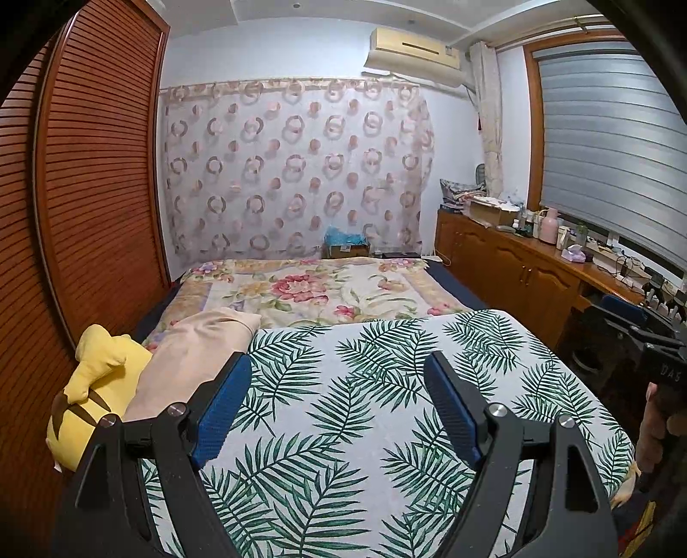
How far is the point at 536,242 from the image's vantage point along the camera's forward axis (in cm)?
135.4

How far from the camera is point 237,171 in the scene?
1778 mm

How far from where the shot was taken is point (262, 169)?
1.819 meters

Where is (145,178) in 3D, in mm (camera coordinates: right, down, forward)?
(-823, -475, 852)

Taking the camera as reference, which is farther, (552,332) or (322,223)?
(322,223)

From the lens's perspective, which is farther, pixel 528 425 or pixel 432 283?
pixel 432 283

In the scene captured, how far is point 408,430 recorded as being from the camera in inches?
10.41

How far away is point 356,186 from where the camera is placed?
2.020 metres

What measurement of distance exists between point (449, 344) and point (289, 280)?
0.963m

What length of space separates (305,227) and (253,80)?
4.294 feet

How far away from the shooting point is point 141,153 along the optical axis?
775 millimetres

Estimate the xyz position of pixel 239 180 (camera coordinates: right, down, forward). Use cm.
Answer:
(-74.1, -82.9, 180.8)

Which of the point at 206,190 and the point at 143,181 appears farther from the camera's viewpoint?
the point at 206,190

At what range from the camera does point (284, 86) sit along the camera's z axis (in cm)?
157.0

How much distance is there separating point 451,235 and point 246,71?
7.107 feet

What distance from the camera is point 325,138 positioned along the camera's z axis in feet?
5.978

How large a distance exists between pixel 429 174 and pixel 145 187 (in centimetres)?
208.1

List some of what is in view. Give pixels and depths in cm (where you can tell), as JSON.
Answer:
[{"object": "beige folded garment", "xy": [193, 356], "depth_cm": 29.0}, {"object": "bed", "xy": [430, 296], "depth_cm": 116.0}, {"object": "wooden worktop", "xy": [539, 250], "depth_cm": 121.9}, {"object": "yellow plush toy", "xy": [95, 386]}, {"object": "patterned curtain", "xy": [296, 172], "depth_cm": 188.9}]
